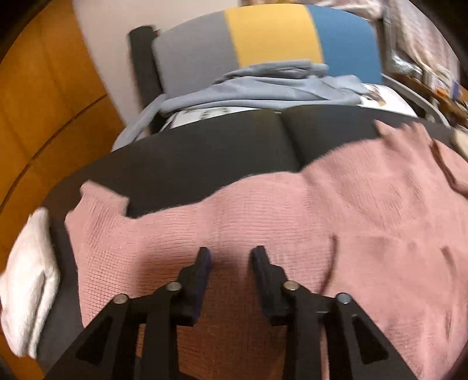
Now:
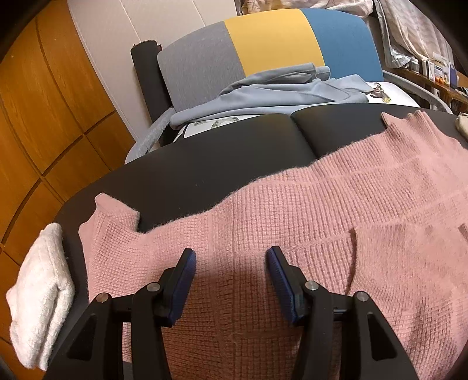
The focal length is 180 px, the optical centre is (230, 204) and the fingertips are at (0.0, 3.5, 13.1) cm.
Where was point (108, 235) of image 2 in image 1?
[99, 219]
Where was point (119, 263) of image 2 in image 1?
[109, 247]
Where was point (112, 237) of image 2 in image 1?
[103, 221]
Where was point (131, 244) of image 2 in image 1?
[120, 229]
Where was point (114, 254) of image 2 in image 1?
[104, 238]
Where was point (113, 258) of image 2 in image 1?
[104, 242]
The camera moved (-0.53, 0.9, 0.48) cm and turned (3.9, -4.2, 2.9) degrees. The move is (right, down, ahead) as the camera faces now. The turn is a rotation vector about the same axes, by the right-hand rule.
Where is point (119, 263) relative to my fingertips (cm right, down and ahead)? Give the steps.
Match in image 1: (109, 247)
Lens distortion: too large to triangulate
Estimated depth ≈ 14.0 cm
Right of the camera ≈ -10.5 cm
Down from the camera ≈ 5.6 cm
From the fingertips = (right, down, depth) − fingertips = (-10.5, 5.6, 14.0) − (0.0, 3.5, 13.1) = (-10.5, 2.1, 0.9) cm
Between the fingers? no
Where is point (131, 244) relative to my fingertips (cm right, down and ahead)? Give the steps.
Match in image 1: (120, 229)
Lens distortion: too large to triangulate
Estimated depth ≈ 15.9 cm
Right of the camera ≈ -10.0 cm
Down from the camera ≈ 4.0 cm
From the fingertips = (right, down, depth) − fingertips = (-10.0, 4.0, 15.9) − (0.0, 3.5, 13.1) = (-10.0, 0.5, 2.8) cm
Between the fingers? no
